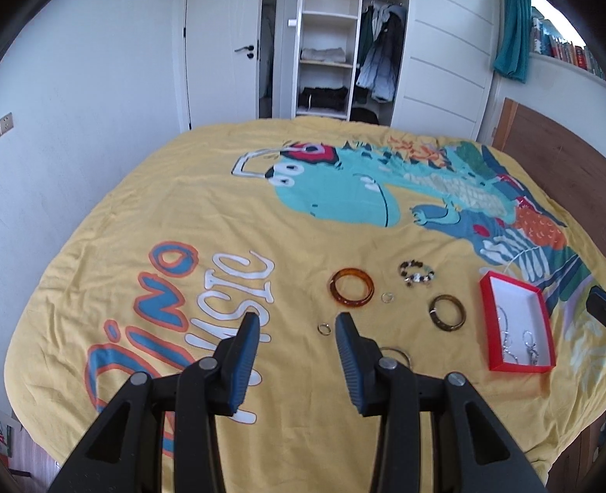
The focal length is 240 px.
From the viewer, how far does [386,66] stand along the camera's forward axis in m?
1.15

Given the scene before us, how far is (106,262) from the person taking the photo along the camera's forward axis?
1.249 feet

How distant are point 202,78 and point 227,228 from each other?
1.94 meters

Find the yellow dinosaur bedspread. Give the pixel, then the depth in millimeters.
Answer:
(185, 197), 545 millimeters

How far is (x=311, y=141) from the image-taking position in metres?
0.86

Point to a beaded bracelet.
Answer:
(416,272)

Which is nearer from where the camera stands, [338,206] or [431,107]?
[338,206]

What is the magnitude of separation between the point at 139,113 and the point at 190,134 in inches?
37.55

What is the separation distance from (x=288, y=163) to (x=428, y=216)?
1.443 feet

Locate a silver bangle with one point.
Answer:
(398,351)

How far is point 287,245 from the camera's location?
1.476ft

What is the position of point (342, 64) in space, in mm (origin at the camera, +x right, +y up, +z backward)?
(264, 1195, -1209)

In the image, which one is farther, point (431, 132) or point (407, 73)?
point (431, 132)

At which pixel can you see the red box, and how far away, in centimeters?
[492,324], 31.9 centimeters

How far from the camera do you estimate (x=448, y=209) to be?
59.6 centimetres

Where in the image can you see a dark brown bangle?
(448, 313)

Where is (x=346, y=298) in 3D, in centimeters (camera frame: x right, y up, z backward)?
(7.1, -8.4, -37.8)

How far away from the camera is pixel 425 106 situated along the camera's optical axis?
4.130 feet

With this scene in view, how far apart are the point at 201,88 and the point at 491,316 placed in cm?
237.7

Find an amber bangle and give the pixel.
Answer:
(352, 292)

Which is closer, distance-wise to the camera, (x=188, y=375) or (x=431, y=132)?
(x=188, y=375)

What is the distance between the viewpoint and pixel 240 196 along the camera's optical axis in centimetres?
55.5

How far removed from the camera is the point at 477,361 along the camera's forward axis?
0.943 feet
